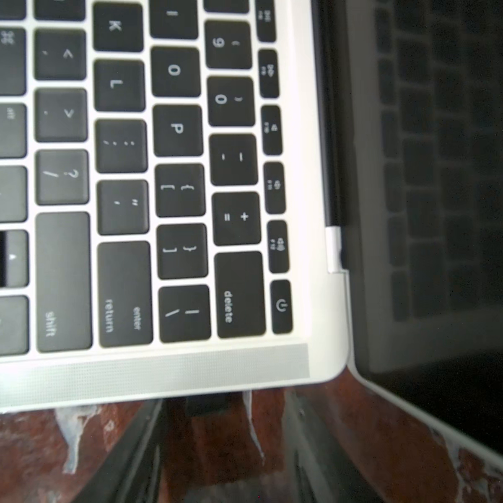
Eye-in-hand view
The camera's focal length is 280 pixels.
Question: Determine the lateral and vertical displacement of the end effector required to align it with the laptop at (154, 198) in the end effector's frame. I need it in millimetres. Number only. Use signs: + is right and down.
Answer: (-24, -60)

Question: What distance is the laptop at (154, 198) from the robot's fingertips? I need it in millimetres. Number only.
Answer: 70

